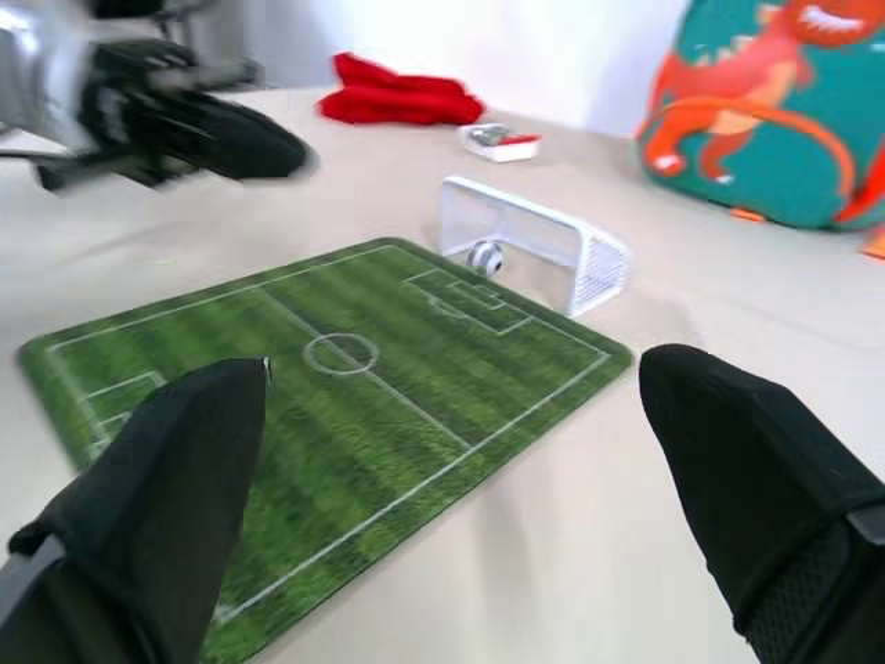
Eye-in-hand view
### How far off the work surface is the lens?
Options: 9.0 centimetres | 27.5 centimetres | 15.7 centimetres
15.7 centimetres

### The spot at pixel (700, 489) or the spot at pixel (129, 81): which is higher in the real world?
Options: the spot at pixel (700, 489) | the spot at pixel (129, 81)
the spot at pixel (129, 81)

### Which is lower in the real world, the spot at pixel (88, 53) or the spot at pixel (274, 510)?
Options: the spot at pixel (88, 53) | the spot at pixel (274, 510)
the spot at pixel (274, 510)

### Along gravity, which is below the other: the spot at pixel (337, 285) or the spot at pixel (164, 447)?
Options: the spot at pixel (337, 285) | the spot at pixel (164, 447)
the spot at pixel (337, 285)

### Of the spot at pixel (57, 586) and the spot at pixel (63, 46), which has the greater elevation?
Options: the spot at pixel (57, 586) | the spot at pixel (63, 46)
the spot at pixel (63, 46)

